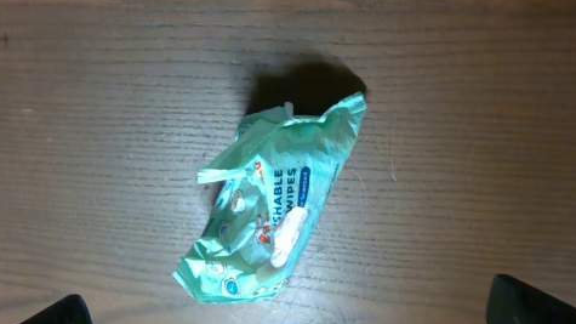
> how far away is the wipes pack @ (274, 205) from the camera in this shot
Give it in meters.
0.159 meters
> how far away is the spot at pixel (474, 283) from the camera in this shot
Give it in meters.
0.231 meters
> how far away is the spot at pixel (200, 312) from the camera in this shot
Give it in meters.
0.255 meters
